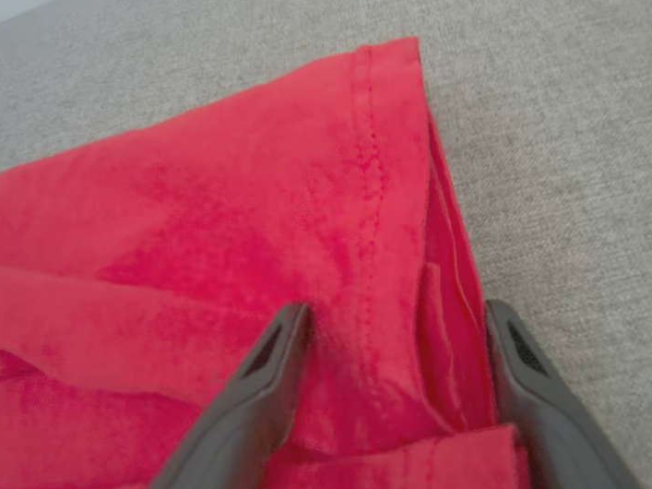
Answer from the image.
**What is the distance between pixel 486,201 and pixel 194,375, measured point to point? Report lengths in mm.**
Roughly 79 mm in a straight line.

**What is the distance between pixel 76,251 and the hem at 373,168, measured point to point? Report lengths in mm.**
Roughly 87 mm in a straight line.

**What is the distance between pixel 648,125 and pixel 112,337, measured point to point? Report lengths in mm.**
Roughly 140 mm in a straight line.

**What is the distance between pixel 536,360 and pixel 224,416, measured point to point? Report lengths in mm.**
Roughly 58 mm in a straight line.

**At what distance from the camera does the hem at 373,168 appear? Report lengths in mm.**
About 110 mm.

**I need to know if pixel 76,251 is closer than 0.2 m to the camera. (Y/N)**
Y

